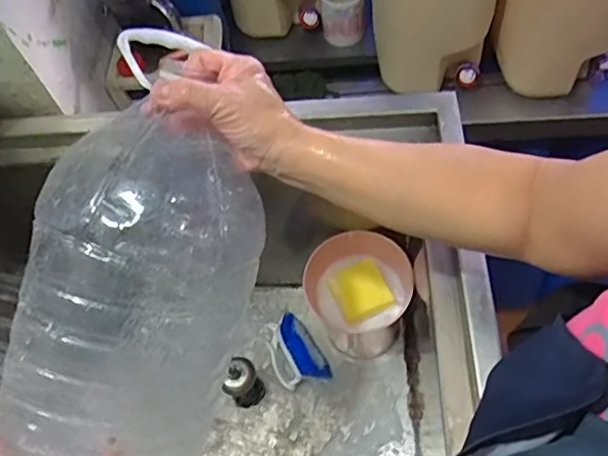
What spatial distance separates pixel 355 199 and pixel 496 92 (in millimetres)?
644

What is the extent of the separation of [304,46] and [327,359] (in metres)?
0.597

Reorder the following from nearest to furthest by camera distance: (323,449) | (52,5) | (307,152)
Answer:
(307,152)
(52,5)
(323,449)

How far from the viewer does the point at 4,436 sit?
43.4 cm

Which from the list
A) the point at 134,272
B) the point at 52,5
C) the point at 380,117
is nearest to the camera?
the point at 134,272

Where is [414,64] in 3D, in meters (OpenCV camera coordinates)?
(0.197, -0.289, 0.989)

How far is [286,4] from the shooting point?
3.372 ft

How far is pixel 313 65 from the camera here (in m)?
1.044

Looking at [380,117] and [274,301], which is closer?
[380,117]

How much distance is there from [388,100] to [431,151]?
216mm

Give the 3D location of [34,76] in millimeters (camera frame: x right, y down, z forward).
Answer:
(-313, -178, 671)

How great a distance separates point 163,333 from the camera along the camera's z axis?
0.429m

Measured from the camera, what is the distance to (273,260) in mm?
1021

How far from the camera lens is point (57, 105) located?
2.348ft

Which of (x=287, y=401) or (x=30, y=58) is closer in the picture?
(x=30, y=58)

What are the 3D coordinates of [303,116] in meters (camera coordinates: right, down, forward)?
(0.000, -0.127, 0.646)

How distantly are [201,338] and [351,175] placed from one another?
169mm

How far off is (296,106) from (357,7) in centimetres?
46.7

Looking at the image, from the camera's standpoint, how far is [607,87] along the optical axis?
3.254ft

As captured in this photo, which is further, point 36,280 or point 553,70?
point 553,70

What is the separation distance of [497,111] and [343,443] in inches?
23.24

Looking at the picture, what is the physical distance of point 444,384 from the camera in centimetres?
52.2

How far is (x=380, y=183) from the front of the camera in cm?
44.1
